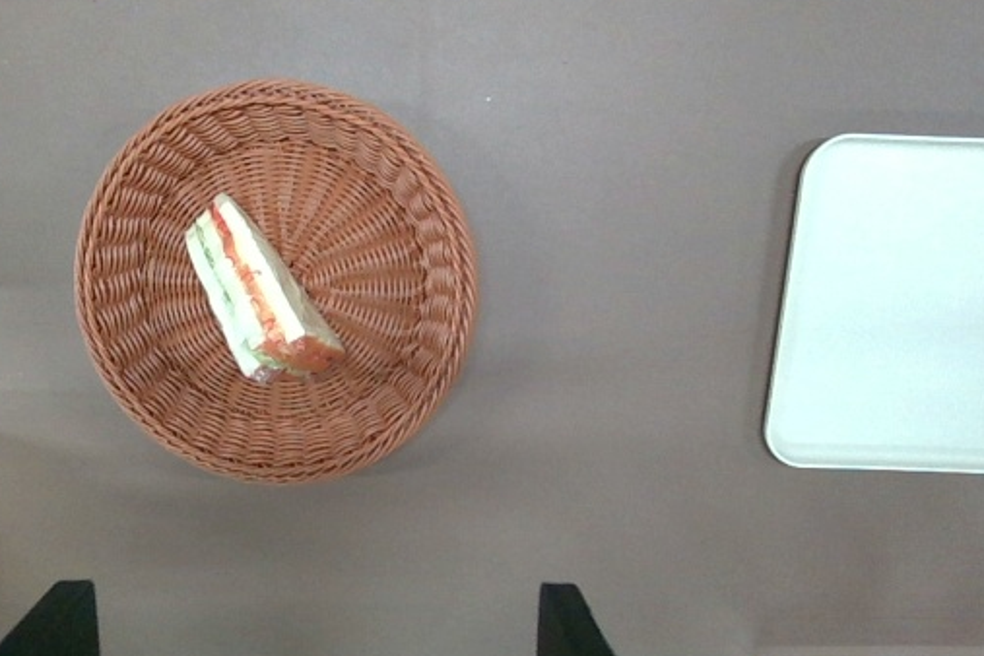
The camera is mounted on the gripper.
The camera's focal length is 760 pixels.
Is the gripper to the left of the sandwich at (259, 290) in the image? no
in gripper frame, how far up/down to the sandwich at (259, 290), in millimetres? Shift 37 millimetres up.
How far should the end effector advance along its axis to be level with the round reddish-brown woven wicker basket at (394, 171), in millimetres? Looks like 410 millimetres.
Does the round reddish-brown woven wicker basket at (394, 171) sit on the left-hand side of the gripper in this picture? no
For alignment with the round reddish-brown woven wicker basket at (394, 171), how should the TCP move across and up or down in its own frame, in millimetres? Go 25 millimetres right and 119 millimetres up.
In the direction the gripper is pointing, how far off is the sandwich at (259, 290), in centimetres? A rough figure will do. That'd be 35 centimetres.
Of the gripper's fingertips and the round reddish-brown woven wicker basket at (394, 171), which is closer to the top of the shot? The round reddish-brown woven wicker basket at (394, 171) is nearer the top of the shot than the gripper's fingertips.
